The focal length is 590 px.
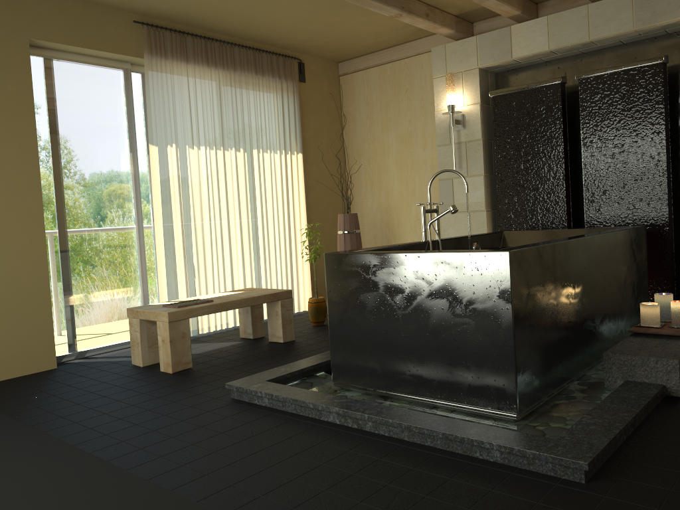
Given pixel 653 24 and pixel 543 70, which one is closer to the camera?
pixel 653 24

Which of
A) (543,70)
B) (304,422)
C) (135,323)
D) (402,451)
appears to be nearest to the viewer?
(402,451)

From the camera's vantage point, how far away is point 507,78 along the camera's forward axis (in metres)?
5.23

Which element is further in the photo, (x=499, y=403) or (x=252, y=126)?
(x=252, y=126)

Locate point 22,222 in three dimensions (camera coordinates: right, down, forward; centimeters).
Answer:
(-217, -16, 403)

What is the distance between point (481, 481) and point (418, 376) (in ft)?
2.74

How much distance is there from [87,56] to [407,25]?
2.76 metres

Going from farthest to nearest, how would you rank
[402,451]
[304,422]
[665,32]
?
[665,32], [304,422], [402,451]

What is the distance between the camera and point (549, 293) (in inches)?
109

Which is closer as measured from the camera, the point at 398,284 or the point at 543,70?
the point at 398,284

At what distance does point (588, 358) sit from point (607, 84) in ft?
7.59

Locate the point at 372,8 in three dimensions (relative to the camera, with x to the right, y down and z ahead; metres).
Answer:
(0.25, -1.81, 4.47)

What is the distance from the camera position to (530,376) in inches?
102

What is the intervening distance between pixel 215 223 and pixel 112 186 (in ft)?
2.99

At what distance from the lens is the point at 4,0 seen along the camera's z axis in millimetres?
3964

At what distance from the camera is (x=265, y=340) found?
468cm

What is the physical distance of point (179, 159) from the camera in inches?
194

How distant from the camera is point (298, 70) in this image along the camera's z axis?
6.05 metres

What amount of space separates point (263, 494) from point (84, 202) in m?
3.25

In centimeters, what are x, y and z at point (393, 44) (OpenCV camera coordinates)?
(54, -204, 596)

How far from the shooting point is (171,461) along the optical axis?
7.78ft

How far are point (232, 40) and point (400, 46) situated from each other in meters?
1.70

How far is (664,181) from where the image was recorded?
13.8ft
